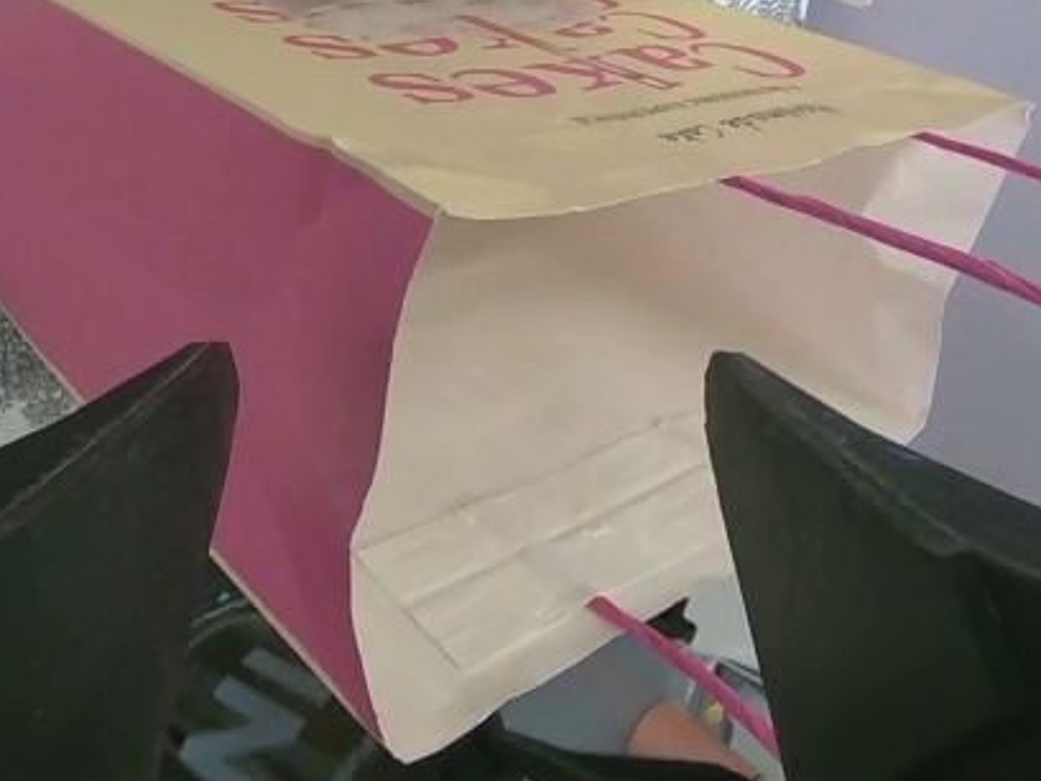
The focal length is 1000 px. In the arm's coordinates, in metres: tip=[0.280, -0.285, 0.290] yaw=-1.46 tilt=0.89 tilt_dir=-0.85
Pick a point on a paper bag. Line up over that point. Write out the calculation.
Paper bag: pixel (151, 111)
Where the gripper would land: (232, 247)
Error right in the image ≈ 0.001 m
Error up in the image ≈ 0.021 m
Image right, in the arm's axes = (cos(yaw), sin(yaw)) = (cos(-1.46), sin(-1.46)) = (0.111, -0.994)
Image up, in the arm's axes = (-sin(yaw), cos(yaw)) = (0.994, 0.111)
Move = error right × image right + error up × image up = 0.001 × (0.111, -0.994) + 0.021 × (0.994, 0.111) = (0.021, 0.001) m
New position = tip + move = (0.280, -0.285) + (0.021, 0.001) = (0.301, -0.284) m
Length of the move = √(0.021² + 0.001²) = 0.021 m
Lined up to begin with (within 0.02 m)? 0.021 ≥ 0.02, so no
